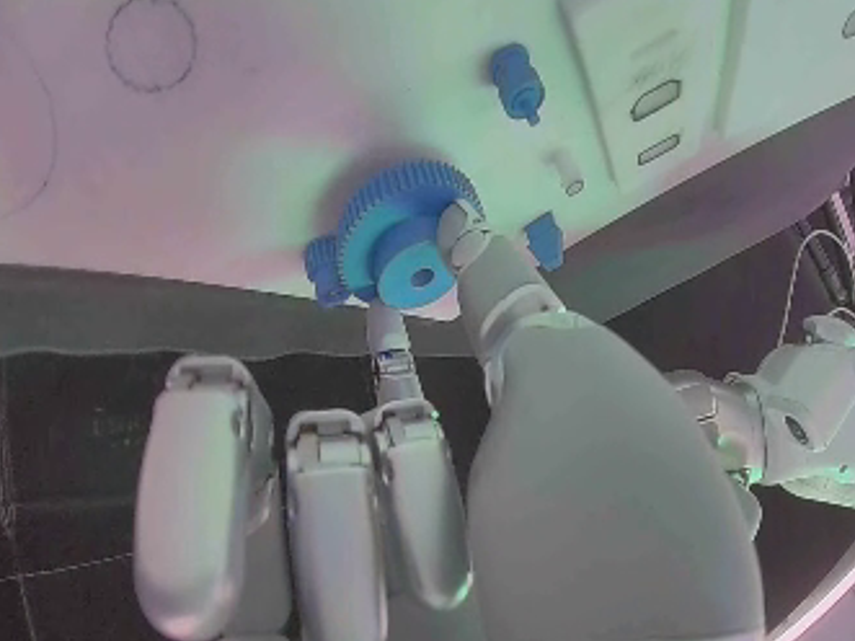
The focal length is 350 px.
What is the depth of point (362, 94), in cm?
8.8
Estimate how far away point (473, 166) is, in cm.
13.8
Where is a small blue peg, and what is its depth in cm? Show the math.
Position in the image: (515, 76)
Endpoints: (503, 47), (534, 124)
Size in pixels = sqrt((534 - 503)**2 + (124 - 47)**2) = 83 px
Physical size ~ 2.3 cm
Distance = focal length * physical size / size in pixels = 350 * 2.3 / 83 = 9.7 cm
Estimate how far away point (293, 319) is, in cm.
20.4
